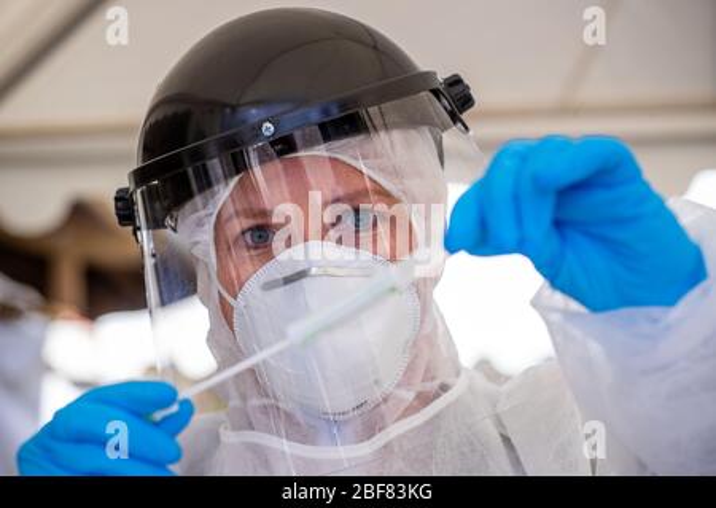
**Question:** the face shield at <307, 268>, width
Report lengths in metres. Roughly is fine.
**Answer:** 0.22 m, roughly.

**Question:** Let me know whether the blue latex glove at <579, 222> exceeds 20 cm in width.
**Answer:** no

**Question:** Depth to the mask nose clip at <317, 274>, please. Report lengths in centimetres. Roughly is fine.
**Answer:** About 70 cm.

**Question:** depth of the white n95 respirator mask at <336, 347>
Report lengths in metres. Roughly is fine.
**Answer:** 0.69 m from the camera.

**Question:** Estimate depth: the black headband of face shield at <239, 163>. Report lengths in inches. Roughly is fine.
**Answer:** It's about 28 in away.

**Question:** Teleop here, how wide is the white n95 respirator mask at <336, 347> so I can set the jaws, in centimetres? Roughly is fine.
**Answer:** 10 cm, roughly.

